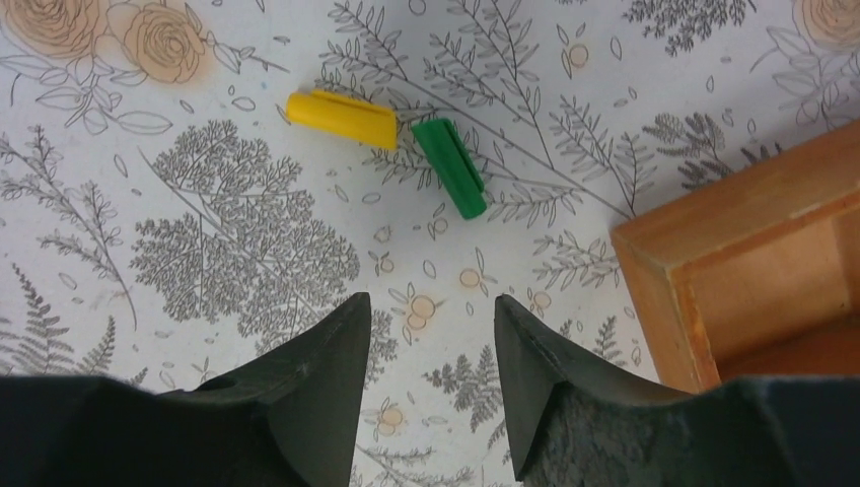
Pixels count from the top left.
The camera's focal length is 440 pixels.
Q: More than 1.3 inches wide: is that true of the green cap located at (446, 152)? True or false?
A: false
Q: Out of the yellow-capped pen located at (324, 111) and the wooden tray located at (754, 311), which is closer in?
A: yellow-capped pen
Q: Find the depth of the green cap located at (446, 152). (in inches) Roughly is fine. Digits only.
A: 7
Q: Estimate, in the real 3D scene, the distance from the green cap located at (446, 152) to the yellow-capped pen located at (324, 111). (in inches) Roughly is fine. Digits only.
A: 2
